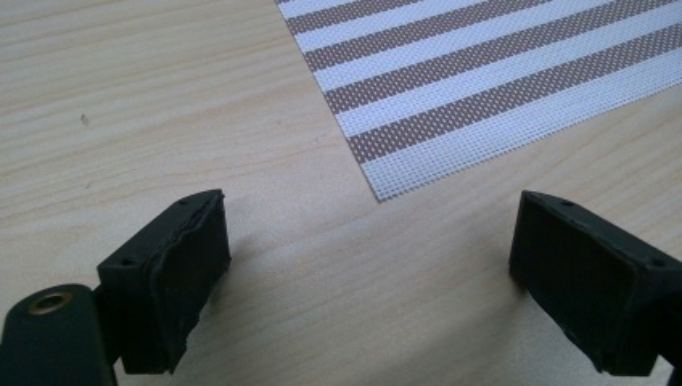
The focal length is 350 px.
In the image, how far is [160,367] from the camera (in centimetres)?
6.2

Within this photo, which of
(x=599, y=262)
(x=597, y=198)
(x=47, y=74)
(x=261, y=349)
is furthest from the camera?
(x=47, y=74)

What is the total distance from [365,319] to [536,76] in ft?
0.374

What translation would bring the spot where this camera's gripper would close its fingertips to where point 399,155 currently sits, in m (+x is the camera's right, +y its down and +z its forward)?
(0.010, -0.020, 0.005)

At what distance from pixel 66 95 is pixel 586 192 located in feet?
0.619

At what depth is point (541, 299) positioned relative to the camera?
0.079 meters

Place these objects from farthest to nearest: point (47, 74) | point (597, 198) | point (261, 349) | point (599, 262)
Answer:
point (47, 74) > point (597, 198) > point (261, 349) > point (599, 262)

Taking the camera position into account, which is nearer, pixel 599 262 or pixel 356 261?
pixel 599 262

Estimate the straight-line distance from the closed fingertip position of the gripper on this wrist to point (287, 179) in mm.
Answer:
30

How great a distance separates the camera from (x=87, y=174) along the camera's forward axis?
116mm

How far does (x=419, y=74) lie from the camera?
0.136 m

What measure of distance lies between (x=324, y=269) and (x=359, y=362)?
0.087 ft

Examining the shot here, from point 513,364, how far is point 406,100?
0.091m

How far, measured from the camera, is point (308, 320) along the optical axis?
0.095 metres

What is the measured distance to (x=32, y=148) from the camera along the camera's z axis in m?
0.121

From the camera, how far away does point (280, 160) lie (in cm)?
11.9

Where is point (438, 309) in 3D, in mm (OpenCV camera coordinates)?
(27, 32, 96)

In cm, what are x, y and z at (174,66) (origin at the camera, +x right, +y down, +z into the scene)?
(-6.6, -5.0, 13.8)

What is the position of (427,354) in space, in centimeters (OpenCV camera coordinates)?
(2.3, 4.2, 9.1)

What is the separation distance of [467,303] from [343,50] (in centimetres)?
10.5

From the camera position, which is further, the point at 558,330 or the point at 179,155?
the point at 179,155

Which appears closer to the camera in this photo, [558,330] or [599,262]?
[599,262]

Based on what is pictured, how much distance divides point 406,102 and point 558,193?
6.0cm

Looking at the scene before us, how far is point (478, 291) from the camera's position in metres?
0.099

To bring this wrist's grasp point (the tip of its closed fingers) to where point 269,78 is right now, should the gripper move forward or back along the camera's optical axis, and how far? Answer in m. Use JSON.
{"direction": "forward", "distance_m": 0.022}

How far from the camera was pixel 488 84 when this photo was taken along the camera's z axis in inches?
5.27

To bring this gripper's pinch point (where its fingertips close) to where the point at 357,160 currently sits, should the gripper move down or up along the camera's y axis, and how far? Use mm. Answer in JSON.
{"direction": "up", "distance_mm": 19}
